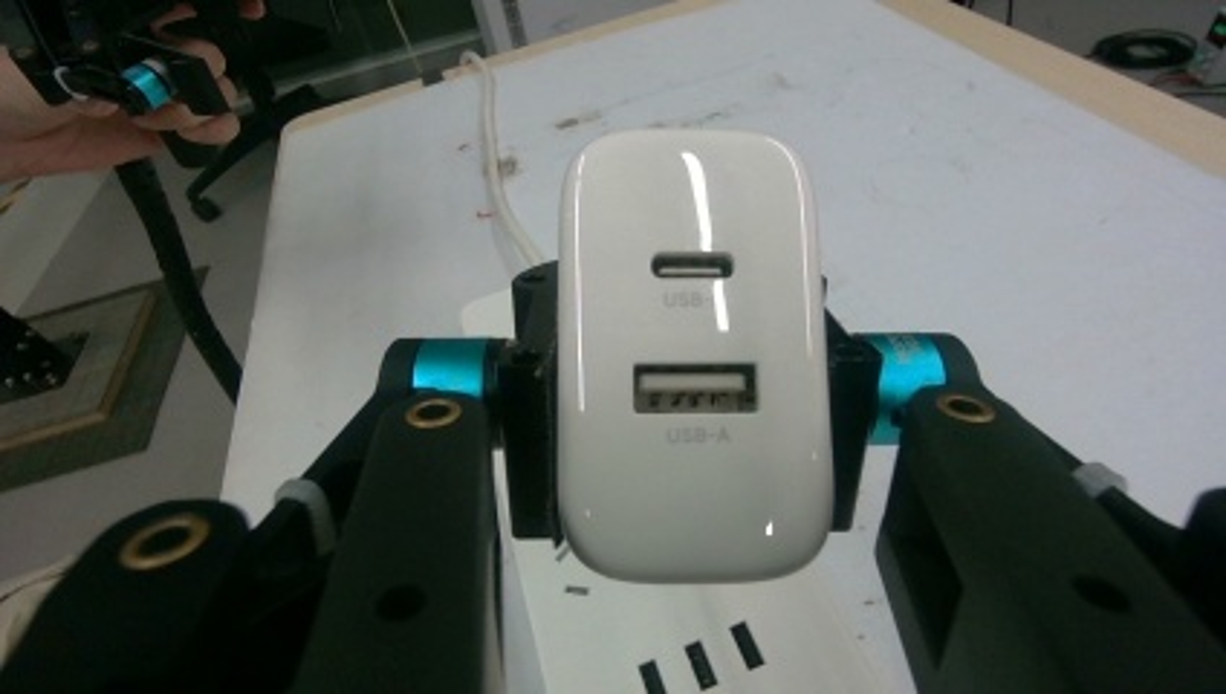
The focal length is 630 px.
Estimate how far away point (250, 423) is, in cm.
30.9
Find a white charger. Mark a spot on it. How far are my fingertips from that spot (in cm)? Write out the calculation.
Where the fingertips would meet: pixel (662, 382), depth ≈ 11.2 cm
White charger: pixel (695, 469), depth ≈ 8.1 cm
Forward = object depth - fingertip depth = 8.1 - 11.2 = -3.1 cm
Right of the fingertips ≈ 0.2 cm
Down from the fingertips ≈ 0.9 cm
Total distance = √(forward² + right² + down²) = √((-3.1)² + 0.2² + 0.9²) = 3.2 cm
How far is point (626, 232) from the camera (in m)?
0.083
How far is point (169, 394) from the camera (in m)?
1.441
